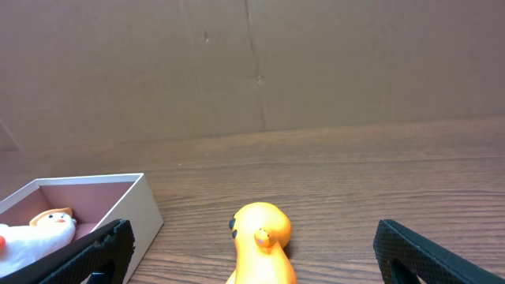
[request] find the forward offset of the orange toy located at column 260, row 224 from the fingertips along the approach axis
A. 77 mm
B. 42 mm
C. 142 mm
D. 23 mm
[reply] C.
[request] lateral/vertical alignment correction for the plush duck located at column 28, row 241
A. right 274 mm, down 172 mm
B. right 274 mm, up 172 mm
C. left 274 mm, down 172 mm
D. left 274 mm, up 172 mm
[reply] C.
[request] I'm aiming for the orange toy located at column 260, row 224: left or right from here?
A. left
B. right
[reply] B.
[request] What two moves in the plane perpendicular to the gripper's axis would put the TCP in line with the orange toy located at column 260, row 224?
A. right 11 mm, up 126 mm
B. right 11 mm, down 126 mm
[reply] B.
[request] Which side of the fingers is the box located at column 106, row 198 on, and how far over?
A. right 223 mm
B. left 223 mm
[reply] B.
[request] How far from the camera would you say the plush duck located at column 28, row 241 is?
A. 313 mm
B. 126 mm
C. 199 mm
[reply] A.
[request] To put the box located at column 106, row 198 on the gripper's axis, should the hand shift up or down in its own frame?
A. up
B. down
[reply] B.
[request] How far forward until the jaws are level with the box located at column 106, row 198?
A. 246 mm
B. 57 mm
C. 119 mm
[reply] A.
